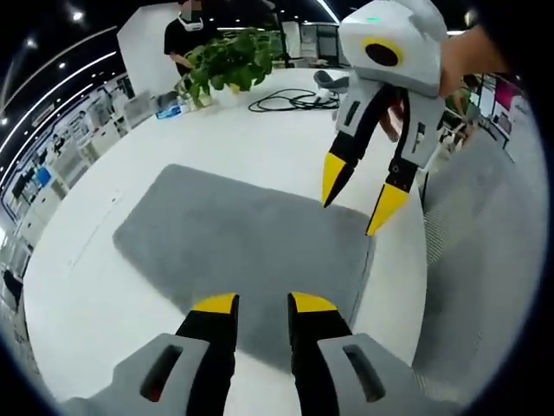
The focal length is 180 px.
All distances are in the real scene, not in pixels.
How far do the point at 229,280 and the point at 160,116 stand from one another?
0.889 m

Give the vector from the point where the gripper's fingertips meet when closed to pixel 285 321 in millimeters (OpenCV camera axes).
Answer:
(15, 56, 32)

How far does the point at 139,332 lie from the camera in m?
0.144

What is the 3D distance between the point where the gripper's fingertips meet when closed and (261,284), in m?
0.065

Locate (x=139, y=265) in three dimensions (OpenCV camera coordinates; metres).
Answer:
(-0.192, 0.078, 0.206)

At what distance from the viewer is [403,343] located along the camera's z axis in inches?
4.52

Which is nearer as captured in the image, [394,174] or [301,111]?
[394,174]

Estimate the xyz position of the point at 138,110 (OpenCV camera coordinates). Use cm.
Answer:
(-196.9, -147.7, 183.8)

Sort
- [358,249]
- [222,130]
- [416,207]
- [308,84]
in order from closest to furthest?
1. [358,249]
2. [416,207]
3. [222,130]
4. [308,84]

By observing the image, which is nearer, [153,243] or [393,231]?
[393,231]

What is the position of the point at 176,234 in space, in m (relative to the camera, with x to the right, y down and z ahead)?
(-0.138, 0.033, 0.237)

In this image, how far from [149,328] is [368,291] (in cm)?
25.5

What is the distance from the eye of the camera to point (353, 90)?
131mm

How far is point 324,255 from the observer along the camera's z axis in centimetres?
19.7

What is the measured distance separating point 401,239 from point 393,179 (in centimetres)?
12.1

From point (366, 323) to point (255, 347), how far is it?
0.111m

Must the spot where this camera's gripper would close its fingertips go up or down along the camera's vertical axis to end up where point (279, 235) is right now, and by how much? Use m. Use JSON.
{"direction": "up", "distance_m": 0.022}

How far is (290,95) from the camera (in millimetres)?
595

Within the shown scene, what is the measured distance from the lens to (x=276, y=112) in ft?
1.605

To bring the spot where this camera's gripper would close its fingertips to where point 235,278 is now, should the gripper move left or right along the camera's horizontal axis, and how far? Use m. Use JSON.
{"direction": "left", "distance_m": 0.038}

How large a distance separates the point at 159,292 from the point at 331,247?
0.218 meters

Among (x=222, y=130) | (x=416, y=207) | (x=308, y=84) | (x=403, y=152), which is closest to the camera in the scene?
(x=403, y=152)

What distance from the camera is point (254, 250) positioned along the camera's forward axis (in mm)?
210

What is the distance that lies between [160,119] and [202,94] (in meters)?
0.330

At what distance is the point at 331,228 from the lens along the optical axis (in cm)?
21.9

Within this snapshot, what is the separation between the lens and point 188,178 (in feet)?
1.048

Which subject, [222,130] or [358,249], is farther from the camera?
[222,130]
